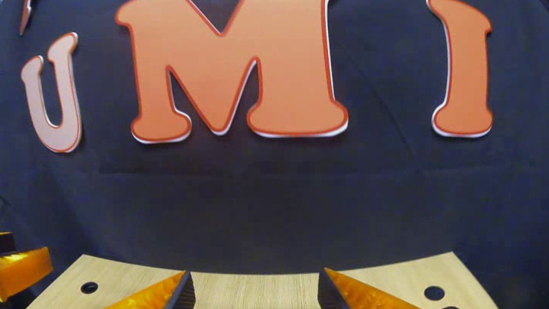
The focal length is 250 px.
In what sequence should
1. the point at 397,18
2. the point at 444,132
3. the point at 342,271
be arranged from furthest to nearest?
the point at 342,271, the point at 444,132, the point at 397,18

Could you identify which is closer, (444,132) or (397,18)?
(397,18)

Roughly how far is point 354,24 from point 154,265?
0.74 meters

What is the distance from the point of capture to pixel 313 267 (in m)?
0.51

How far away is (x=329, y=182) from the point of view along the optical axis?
1.334 ft

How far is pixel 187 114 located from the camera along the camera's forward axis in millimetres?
376

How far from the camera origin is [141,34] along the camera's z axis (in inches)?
12.86

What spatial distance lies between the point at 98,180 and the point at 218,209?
289mm

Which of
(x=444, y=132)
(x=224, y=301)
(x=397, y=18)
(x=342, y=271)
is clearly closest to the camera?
(x=397, y=18)

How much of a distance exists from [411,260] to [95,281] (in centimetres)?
83.1

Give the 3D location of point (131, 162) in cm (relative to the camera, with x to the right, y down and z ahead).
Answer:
(-27.6, 1.3, 41.7)

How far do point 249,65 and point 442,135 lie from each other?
0.35 meters

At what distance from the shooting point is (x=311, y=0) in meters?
0.30

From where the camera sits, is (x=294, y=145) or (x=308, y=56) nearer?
(x=308, y=56)

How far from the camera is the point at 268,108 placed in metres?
0.37

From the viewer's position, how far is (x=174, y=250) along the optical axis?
1.645 ft

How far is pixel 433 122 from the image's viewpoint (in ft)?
1.16

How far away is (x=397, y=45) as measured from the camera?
319mm

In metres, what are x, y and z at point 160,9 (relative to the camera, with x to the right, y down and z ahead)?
(-0.181, -0.285, 0.311)

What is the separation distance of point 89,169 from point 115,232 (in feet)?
0.64

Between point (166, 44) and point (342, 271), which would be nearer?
point (166, 44)

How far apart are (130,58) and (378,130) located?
43.9 cm

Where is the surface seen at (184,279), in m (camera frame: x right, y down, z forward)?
(-0.051, 0.082, 0.118)
